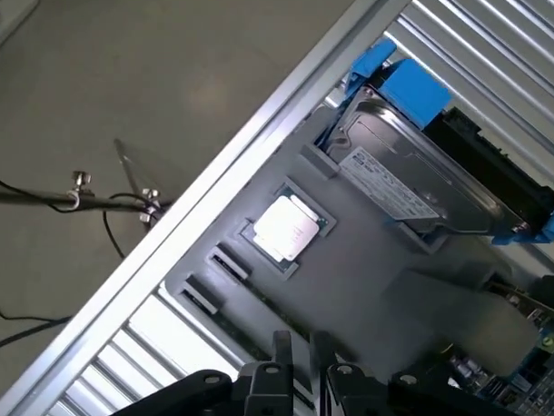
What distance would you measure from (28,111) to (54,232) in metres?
0.431

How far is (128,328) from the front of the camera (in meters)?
0.308

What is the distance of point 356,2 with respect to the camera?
1.038ft

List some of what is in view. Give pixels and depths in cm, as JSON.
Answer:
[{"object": "grey parts tray", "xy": [365, 267], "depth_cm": 29.7}, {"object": "silver processor", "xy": [291, 227], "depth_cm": 28.5}, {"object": "hard drive", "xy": [419, 177], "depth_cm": 18.2}]

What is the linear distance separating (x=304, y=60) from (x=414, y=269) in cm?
20.3

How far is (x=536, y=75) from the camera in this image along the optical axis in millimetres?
315

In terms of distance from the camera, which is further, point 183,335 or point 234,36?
point 234,36

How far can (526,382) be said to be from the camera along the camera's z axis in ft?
0.832

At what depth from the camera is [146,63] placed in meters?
1.202

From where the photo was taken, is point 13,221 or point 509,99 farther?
point 13,221

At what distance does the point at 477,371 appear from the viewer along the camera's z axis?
220 millimetres

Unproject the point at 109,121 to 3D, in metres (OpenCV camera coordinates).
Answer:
(-0.563, -0.292, 1.189)

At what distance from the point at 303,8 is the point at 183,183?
716 mm

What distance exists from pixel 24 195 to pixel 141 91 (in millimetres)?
933

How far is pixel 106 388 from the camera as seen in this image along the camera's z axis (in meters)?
0.303

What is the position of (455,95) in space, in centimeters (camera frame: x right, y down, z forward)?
(15.7, -9.9, 31.5)

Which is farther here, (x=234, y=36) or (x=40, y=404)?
(x=234, y=36)

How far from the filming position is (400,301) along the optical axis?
0.876 ft
